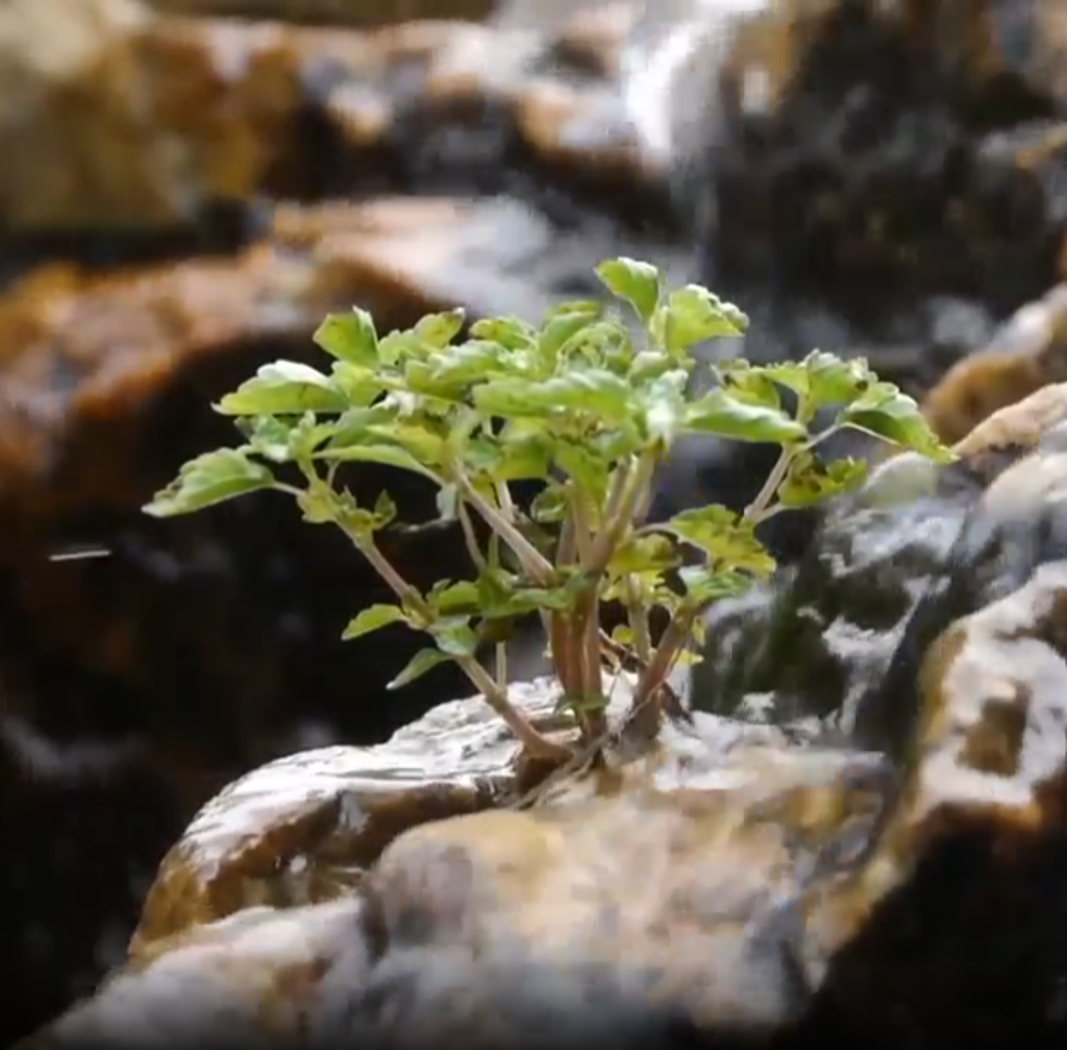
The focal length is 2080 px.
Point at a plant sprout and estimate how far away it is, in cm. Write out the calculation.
Position in the image: (559, 444)
Edge pixels: (160, 492), (944, 457)
Size in the image = √((944 − 160)² + (492 − 457)²) = 785 px
True size ≈ 15.8 cm
Depth = focal length × true size ÷ size in the image = 2080 × 15.8 ÷ 785 = 41.9 cm
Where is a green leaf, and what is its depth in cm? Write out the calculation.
Position in the image: (559, 396)
Edge pixels: (475, 397), (631, 392)
Size in the image = √((631 − 475)² + (397 − 392)²) = 156 px
True size ≈ 2.8 cm
Depth = focal length × true size ÷ size in the image = 2080 × 2.8 ÷ 156 = 37.3 cm
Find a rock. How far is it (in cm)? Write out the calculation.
Position in the image: (368, 806)
Edge pixels: (146, 899), (775, 734)
Size in the image = √((775 − 146)² + (899 − 734)²) = 650 px
True size ≈ 15.5 cm
Depth = focal length × true size ÷ size in the image = 2080 × 15.5 ÷ 650 = 49.6 cm
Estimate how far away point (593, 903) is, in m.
0.379
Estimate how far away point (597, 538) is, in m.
0.421
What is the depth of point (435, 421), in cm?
40.8
